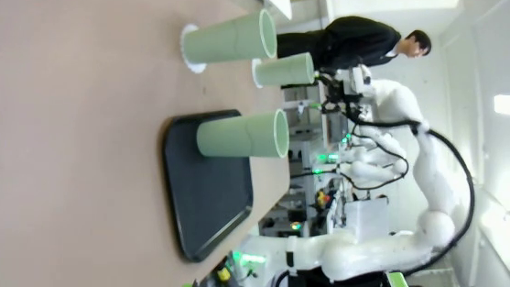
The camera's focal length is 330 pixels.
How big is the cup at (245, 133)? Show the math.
True size ~ 17.5 cm
Endpoints: (197, 133), (288, 133)
Size in the image = 288 - 197 = 91 px
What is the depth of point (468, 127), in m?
4.189
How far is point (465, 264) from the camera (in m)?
4.428
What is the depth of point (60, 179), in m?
0.330
